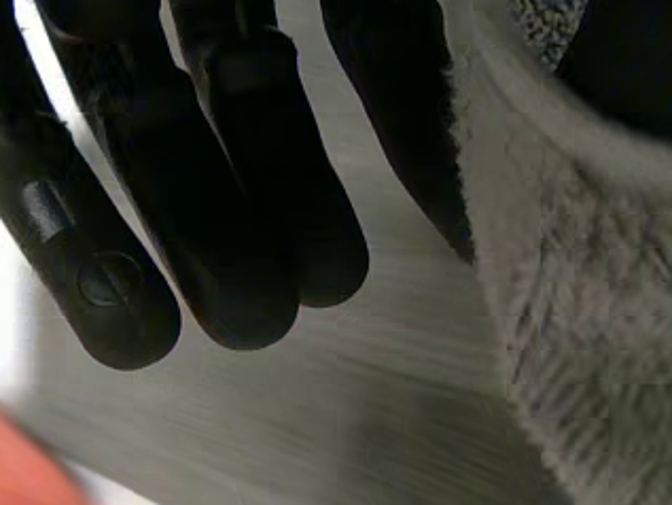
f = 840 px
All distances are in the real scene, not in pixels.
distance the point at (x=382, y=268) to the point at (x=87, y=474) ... 14.4 cm
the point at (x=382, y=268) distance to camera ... 25.2 cm
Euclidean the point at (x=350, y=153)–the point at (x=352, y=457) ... 9.8 cm
